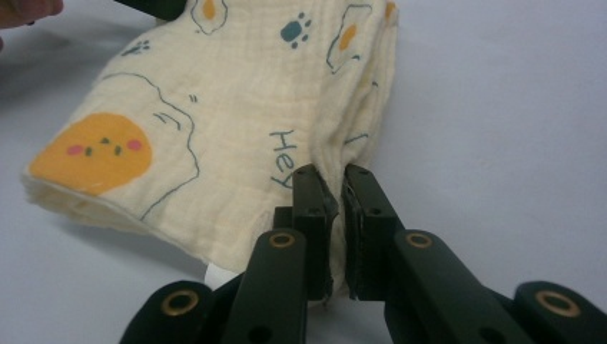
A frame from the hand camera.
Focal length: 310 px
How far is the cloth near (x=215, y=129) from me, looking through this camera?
5.3in

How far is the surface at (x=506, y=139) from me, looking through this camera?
4.9in

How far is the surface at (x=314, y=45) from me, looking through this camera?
5.2in

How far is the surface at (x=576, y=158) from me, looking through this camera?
4.6in

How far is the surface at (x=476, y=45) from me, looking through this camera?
5.9in

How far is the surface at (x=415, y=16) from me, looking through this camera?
6.5in

